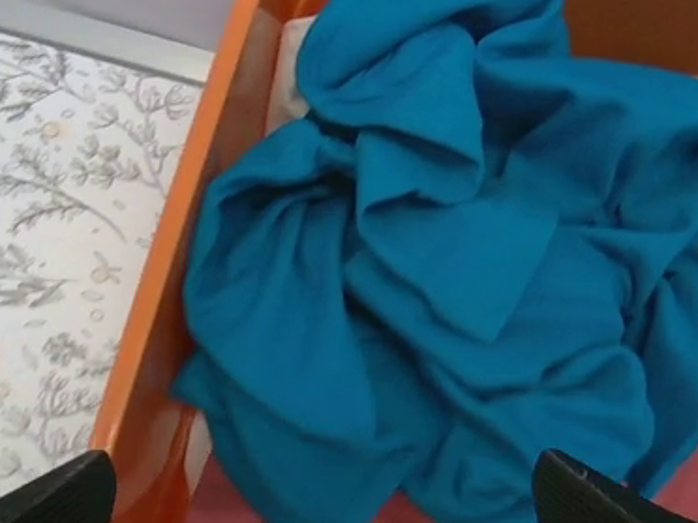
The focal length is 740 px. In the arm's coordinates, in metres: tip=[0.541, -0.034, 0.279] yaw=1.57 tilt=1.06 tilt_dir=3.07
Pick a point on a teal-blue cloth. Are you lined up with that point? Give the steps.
Teal-blue cloth: pixel (513, 250)
Spot straight below the gripper: (289, 486)
Offset right in the image ≈ 0.071 m
Offset up in the image ≈ 0.075 m
Image right, in the arm's axes = (cos(yaw), sin(yaw)) = (cos(1.57), sin(1.57)) = (0.001, 1.000)
Image up, in the arm's axes = (-sin(yaw), cos(yaw)) = (-1.000, 0.001)
Move = offset right × image right + offset up × image up = 0.071 × (0.001, 1.000) + 0.075 × (-1.000, 0.001) = (-0.075, 0.071) m
New position = tip + move = (0.541, -0.034) + (-0.075, 0.071) = (0.466, 0.037) m
Distance to move = √((-0.075)² + 0.071²) = 0.103 m
Lined up (within 0.02 m)? 0.103 ≥ 0.02, so no
